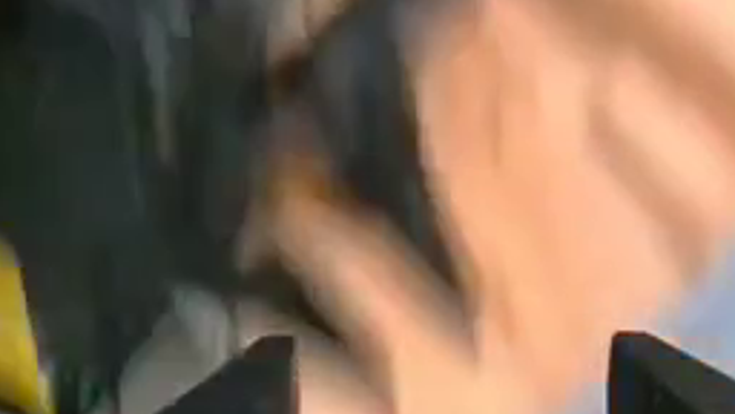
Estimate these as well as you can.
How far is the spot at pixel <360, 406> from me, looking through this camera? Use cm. Somewhere near 59.0 cm.
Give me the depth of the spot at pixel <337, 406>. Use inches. Approximately 23.9 in.
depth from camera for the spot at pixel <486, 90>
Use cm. The camera is 60.3 cm from the spot at pixel <486, 90>.
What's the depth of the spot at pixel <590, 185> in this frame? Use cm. 50.3 cm, roughly.
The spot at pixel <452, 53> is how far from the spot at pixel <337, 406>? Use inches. Just about 9.9 in.
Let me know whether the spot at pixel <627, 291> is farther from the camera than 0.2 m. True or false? true
